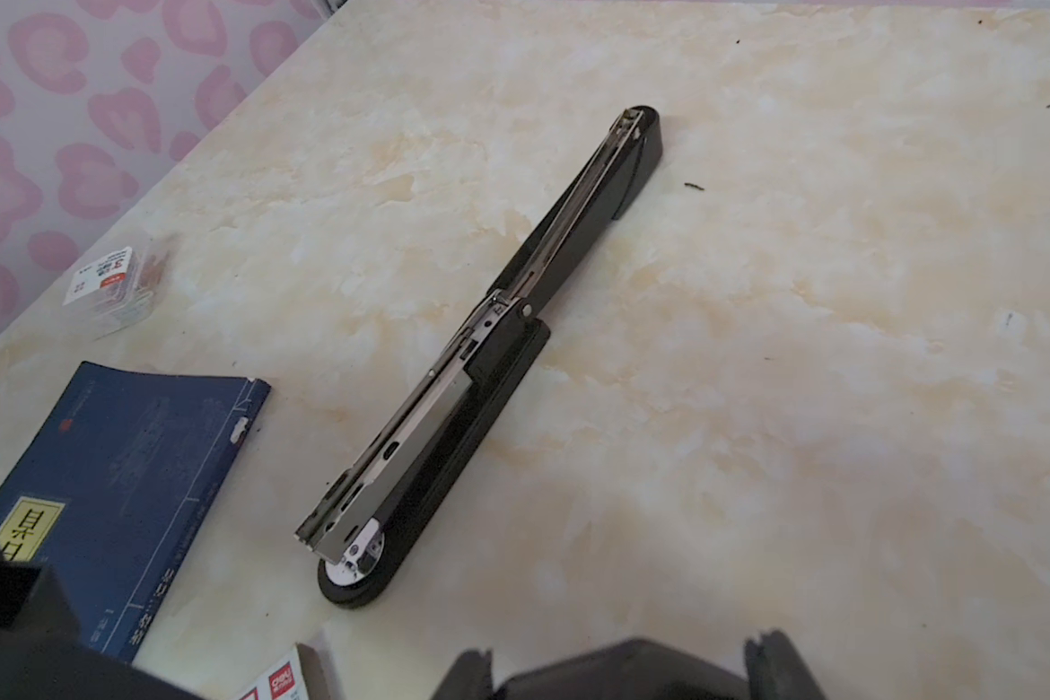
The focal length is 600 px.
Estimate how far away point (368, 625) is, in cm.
26.0
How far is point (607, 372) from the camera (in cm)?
29.7
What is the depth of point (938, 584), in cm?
21.1
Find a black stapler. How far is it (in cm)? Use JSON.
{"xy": [486, 352], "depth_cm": 29.5}
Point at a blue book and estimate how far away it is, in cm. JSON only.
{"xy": [132, 464], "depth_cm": 33.3}
